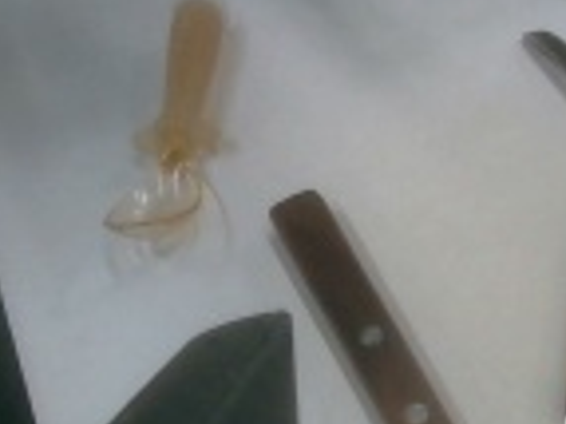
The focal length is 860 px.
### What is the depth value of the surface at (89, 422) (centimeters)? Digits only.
23.2

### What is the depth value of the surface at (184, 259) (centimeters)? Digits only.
26.6

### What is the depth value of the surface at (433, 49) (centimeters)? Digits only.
31.1

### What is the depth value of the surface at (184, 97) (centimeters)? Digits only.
31.8

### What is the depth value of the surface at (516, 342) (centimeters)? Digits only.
21.0

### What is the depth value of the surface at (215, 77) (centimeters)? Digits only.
33.0

